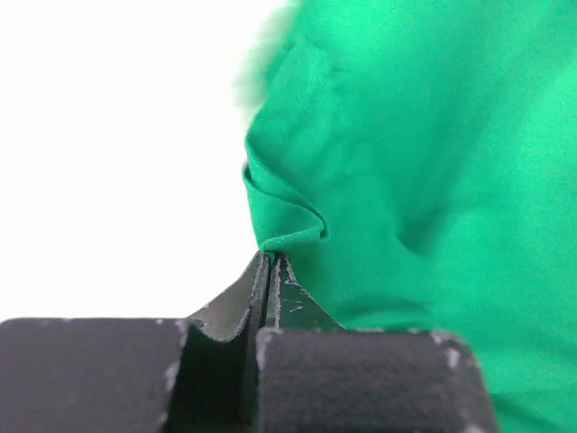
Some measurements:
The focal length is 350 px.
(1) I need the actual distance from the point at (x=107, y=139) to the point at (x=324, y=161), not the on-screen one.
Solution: 145 millimeters
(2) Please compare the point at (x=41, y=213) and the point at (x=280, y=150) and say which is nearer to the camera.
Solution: the point at (x=280, y=150)
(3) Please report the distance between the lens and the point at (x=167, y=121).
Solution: 227 millimeters
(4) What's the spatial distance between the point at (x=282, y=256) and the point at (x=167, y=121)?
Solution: 141 millimeters
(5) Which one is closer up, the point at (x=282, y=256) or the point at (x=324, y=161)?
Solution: the point at (x=282, y=256)
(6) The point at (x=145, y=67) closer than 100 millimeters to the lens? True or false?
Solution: false
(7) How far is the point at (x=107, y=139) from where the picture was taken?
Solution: 235 millimeters
